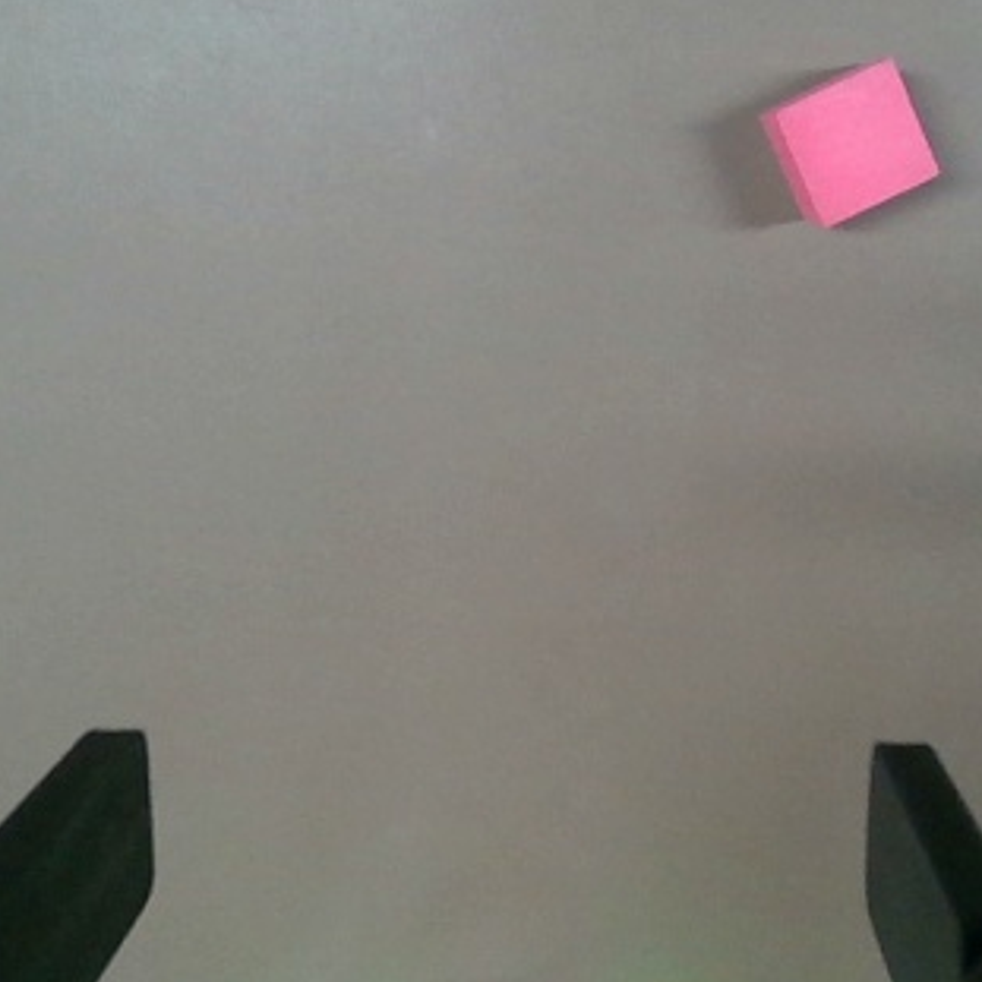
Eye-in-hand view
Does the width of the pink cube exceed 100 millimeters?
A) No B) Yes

A) No

